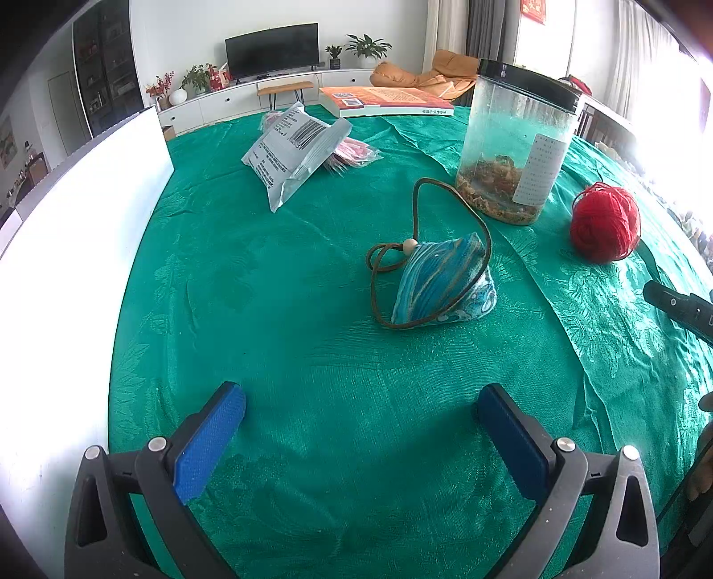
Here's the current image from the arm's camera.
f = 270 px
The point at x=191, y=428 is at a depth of 7 cm.
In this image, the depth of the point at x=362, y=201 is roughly 19 cm.
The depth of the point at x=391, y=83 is 145 cm.
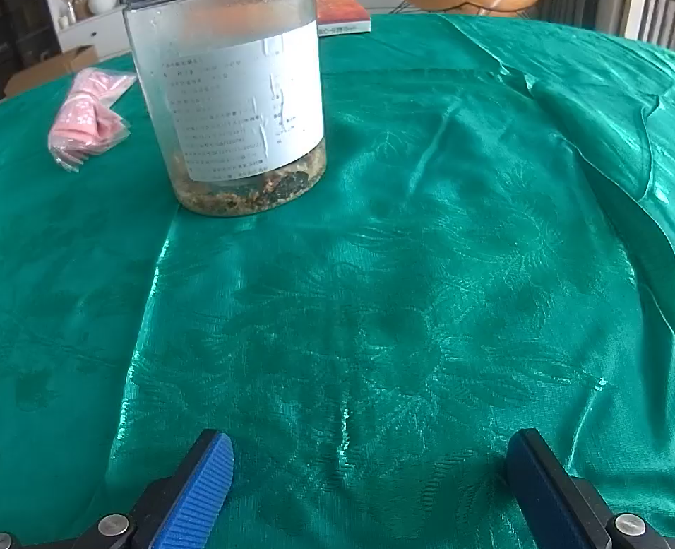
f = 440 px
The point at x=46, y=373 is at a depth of 14 cm.
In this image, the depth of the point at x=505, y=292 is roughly 15 cm.
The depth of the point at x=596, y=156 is 21 cm.
